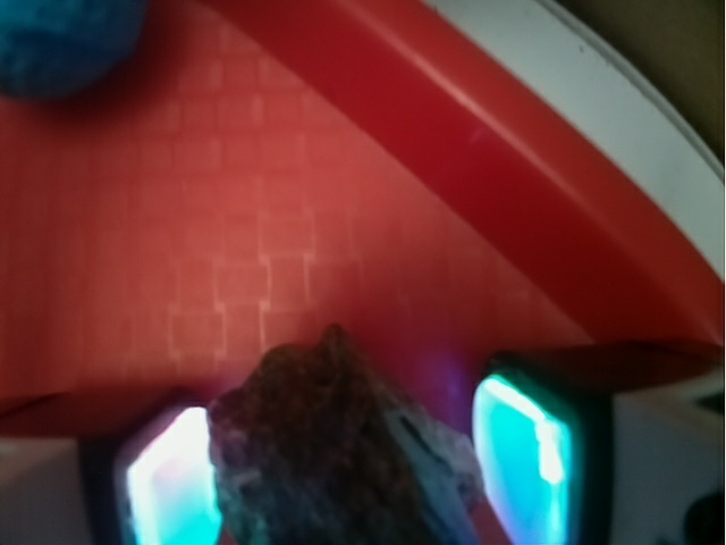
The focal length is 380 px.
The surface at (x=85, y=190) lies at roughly 7.1 centimeters from the camera.
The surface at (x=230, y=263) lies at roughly 7.1 centimeters from the camera.
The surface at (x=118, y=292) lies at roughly 7.0 centimeters from the camera.
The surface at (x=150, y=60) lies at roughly 7.4 centimeters from the camera.
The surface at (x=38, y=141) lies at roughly 7.1 centimeters from the camera.
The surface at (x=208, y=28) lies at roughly 7.5 centimeters from the camera.
